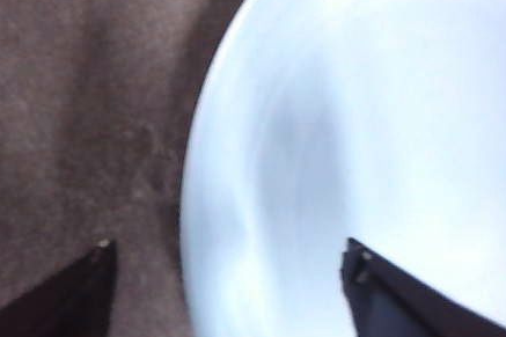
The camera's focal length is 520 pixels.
Q: How far in front of the tool tip does the plate near <395, 103> sit along the gripper's axis, ignoring sideways offset?
A: 5.0 cm.
Q: Find the left/right offset of the plate near <395, 103> relative to the tips of the gripper.
A: 5.4 cm to the right.
